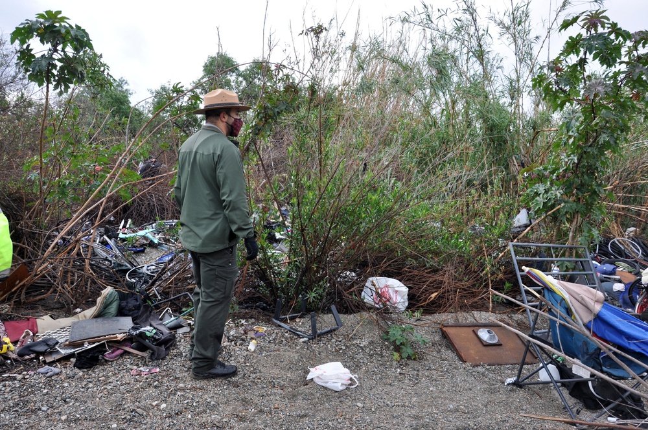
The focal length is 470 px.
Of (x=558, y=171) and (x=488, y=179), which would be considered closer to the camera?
(x=558, y=171)

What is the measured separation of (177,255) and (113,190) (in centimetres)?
98

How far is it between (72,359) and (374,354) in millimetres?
2467

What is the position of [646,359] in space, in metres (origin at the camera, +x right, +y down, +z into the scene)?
(2.13, 0.95, 3.11)

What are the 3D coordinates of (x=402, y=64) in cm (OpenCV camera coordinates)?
(140, -268, 836)

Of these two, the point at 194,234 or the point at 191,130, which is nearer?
the point at 194,234

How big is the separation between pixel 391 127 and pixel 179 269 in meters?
2.94

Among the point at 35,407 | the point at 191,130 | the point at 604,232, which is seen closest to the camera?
the point at 35,407

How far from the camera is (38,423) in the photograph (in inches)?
115

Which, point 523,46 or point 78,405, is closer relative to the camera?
point 78,405

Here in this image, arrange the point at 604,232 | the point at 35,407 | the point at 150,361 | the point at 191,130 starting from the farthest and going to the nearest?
1. the point at 604,232
2. the point at 191,130
3. the point at 150,361
4. the point at 35,407

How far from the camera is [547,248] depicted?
18.3 ft

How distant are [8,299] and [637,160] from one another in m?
8.83

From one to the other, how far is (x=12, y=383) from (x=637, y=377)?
3.79m

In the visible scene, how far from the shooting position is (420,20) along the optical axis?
9.05m

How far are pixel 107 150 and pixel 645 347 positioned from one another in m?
5.36

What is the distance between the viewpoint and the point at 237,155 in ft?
11.1

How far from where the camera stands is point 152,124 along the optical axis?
10.2 m

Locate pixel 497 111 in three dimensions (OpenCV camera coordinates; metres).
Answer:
(3.01, -1.80, 8.12)

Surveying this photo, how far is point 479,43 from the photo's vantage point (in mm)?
8938

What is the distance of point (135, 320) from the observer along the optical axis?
14.2ft

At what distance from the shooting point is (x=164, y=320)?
452 cm

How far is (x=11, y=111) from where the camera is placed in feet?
25.0
